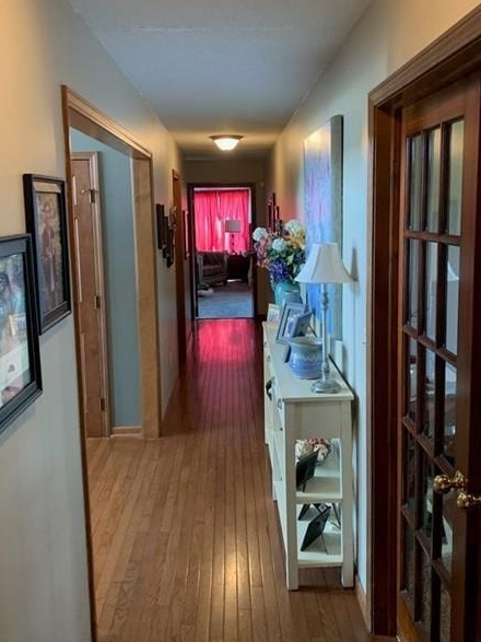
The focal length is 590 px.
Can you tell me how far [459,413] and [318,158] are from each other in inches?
76.8

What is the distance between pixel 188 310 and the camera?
27.3 feet

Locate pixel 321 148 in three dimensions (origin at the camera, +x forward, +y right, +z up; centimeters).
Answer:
(301, 42, 90)

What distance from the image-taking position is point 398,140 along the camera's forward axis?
2.02 metres

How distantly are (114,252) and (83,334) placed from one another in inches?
25.8

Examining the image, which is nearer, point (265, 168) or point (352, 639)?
point (352, 639)

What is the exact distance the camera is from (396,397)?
218 centimetres

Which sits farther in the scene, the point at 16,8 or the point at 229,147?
the point at 229,147

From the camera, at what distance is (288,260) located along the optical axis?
3.90 meters

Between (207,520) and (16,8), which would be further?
(207,520)

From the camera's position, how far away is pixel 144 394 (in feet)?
14.9

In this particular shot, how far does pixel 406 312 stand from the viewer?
6.73 ft

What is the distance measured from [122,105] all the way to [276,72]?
2.85 ft

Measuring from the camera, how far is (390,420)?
2.21m

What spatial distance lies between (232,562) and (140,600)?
1.57ft

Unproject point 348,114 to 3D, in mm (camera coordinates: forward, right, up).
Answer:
(2569, 481, 923)

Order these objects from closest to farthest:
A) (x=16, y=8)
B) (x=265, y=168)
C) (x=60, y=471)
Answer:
(x=16, y=8)
(x=60, y=471)
(x=265, y=168)

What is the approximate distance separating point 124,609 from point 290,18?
8.32ft

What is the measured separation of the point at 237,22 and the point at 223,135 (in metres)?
3.52

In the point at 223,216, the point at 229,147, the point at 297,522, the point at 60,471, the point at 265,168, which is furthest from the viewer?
the point at 223,216

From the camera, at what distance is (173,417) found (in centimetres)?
495

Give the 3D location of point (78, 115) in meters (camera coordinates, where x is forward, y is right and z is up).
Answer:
(2.27, -0.63, 0.80)

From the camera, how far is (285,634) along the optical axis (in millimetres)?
2402
